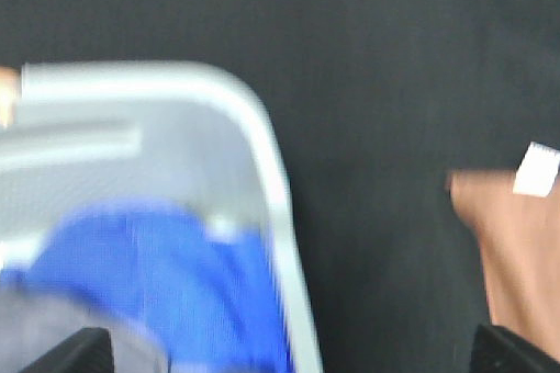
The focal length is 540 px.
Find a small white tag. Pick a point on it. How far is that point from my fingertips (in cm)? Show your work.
Where the fingertips would meet: at (290, 365), depth ≈ 12.1 cm
Small white tag: at (536, 174), depth ≈ 45.3 cm
Forward = object depth - fingertip depth = 45.3 - 12.1 = 33.2 cm
Right of the fingertips ≈ 20.4 cm
Down from the fingertips ≈ -7.1 cm
Straight-line distance = sqrt(forward^2 + right^2 + down^2) = sqrt(33.2^2 + 20.4^2 + (-7.1)^2) = 39.6 cm
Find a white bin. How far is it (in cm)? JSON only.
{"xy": [179, 132], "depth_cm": 32.9}
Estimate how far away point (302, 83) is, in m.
0.480
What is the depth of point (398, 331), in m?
0.423
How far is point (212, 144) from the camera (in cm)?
33.4
